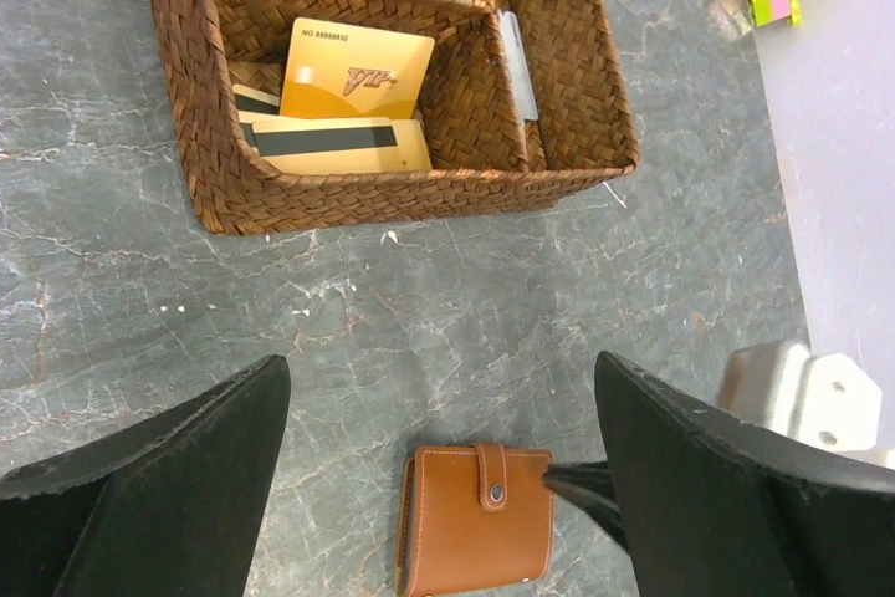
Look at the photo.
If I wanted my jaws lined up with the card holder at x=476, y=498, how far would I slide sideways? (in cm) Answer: 1.9 centimeters to the right
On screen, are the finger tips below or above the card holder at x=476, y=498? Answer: above
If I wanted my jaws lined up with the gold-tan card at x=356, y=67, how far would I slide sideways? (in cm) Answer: 4.6 centimeters to the left
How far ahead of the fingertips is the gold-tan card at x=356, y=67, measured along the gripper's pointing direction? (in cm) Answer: 20.0 centimeters
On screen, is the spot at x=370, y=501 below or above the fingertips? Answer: below
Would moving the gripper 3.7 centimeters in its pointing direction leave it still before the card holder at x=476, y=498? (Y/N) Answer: N
